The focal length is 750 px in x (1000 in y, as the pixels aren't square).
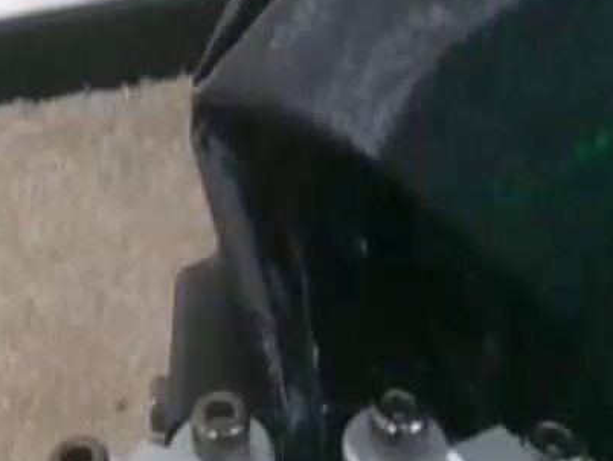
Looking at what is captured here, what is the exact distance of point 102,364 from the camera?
41.8cm

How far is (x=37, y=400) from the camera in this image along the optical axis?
404 millimetres

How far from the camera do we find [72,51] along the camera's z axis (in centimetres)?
50.0

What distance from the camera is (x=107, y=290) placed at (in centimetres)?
44.2

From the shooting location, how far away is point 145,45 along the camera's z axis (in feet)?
1.685
